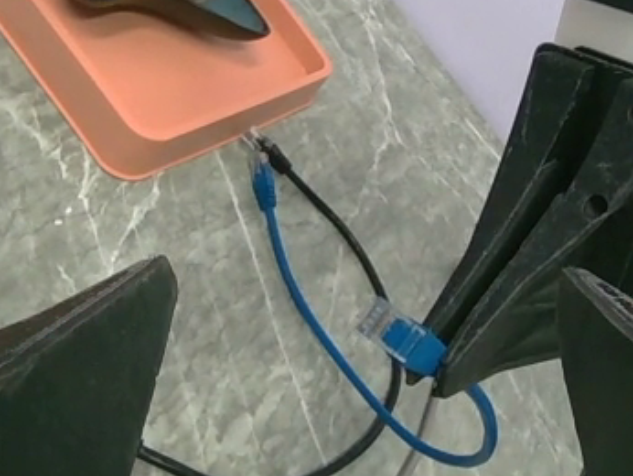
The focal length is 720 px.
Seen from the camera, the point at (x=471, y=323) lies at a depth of 9.0 in.
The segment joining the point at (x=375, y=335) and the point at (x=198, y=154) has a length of 12.7 in.
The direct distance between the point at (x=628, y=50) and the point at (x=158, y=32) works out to 14.5 in.
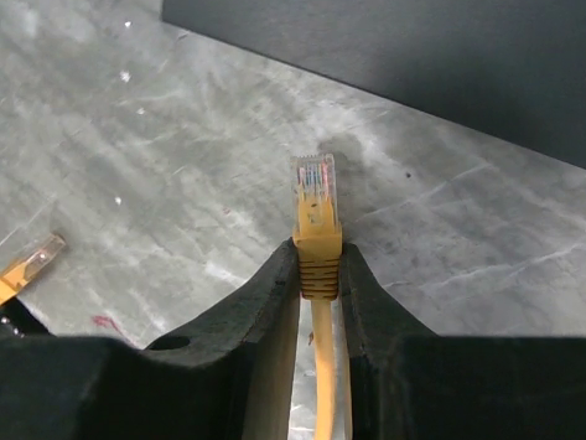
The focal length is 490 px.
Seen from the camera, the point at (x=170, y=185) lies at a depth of 6.4 in.
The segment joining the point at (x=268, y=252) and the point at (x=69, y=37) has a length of 3.5 in.
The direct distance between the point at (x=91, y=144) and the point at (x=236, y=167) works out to 2.1 in.
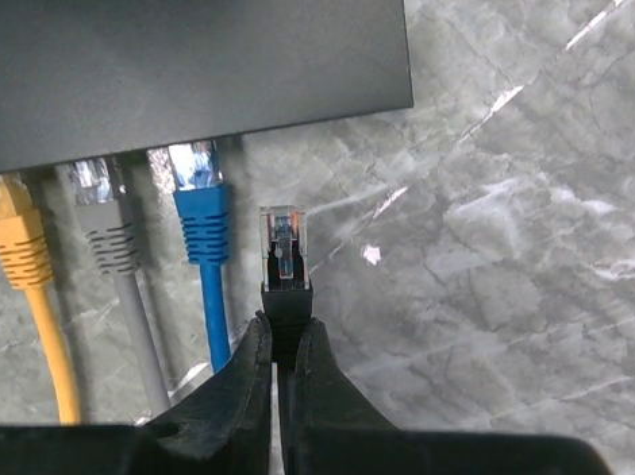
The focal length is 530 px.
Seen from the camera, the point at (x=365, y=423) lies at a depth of 3.0 in.
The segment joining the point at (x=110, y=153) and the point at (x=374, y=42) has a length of 2.7 in.
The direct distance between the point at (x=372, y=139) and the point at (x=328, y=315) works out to 2.1 in.
